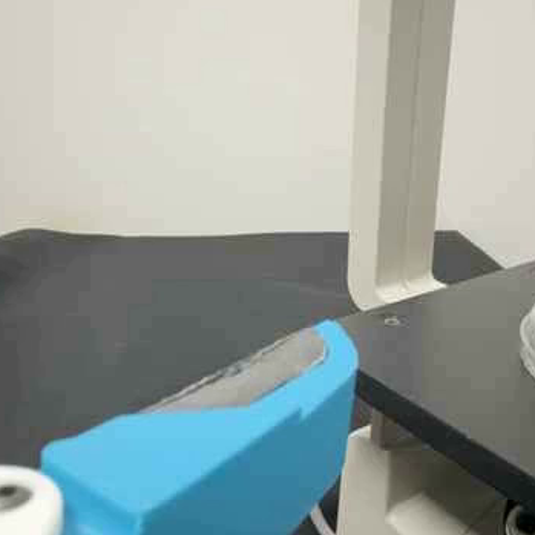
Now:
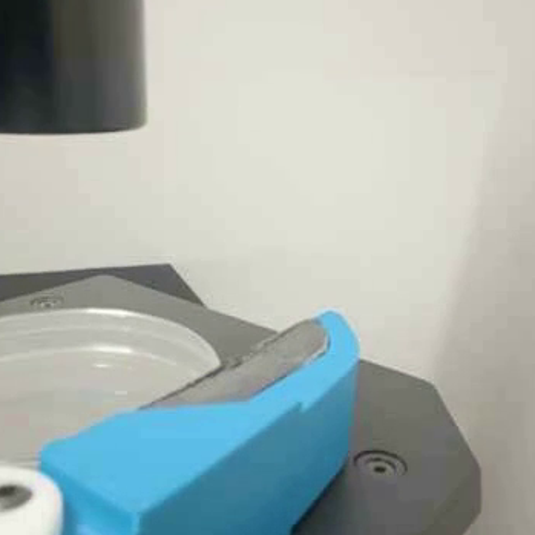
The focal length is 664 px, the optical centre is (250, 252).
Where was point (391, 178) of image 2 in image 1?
out of view
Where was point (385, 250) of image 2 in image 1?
out of view
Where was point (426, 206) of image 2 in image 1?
out of view
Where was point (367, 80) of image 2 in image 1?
out of view
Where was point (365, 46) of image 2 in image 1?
out of view
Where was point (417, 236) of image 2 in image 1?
out of view
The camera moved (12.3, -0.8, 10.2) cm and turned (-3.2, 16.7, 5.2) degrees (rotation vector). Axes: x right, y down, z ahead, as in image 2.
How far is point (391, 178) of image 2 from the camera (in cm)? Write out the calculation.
Same point in image 1: out of view, so can't triangulate
Estimated depth: about 51.4 cm
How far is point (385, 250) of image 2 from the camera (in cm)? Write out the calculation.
Same point in image 1: out of view, so can't triangulate
Estimated depth: about 53.6 cm
